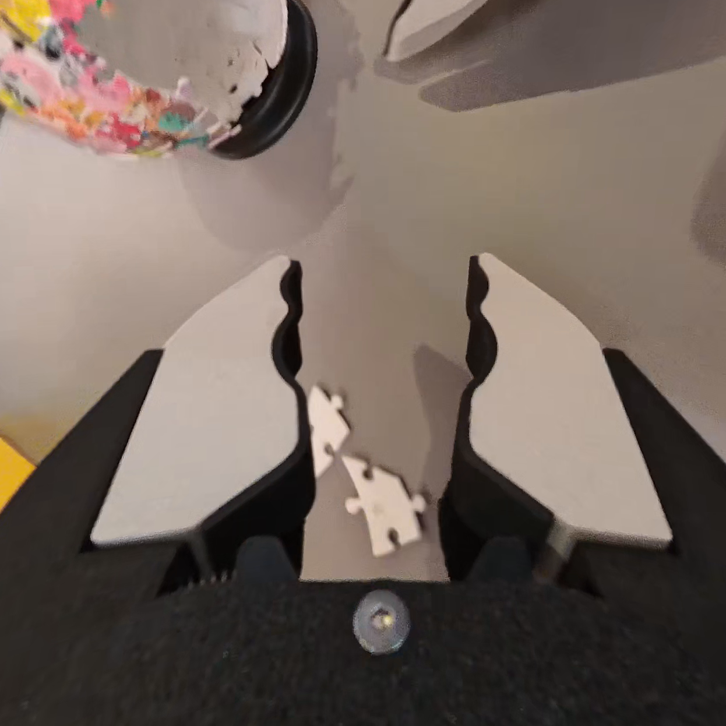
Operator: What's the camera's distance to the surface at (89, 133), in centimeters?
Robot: 17.2
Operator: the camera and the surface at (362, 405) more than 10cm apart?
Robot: yes
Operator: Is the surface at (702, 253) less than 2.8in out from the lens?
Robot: no
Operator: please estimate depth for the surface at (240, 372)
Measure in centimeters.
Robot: 8.9
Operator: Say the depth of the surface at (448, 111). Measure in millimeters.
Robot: 179
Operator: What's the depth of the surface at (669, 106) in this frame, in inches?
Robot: 5.5
